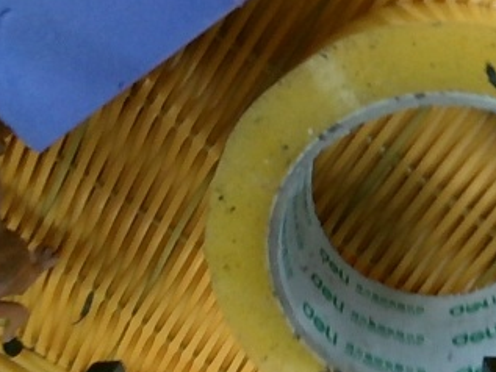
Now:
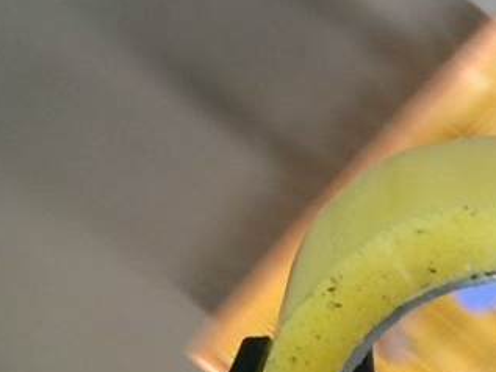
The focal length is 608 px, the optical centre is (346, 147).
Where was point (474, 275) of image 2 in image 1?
moved
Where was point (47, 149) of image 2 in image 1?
out of view
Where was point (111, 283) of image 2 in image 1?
out of view
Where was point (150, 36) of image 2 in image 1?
out of view
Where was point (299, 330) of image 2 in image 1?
moved
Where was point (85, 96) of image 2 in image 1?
out of view
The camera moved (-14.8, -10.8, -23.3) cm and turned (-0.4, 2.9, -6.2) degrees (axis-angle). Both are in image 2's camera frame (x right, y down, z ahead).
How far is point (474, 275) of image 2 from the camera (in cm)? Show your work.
In image 1: it moved, so can't triangulate
Estimated depth ≈ 11.6 cm
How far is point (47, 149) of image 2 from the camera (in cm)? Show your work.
In image 1: out of view, so can't triangulate
Estimated depth ≈ 41.9 cm
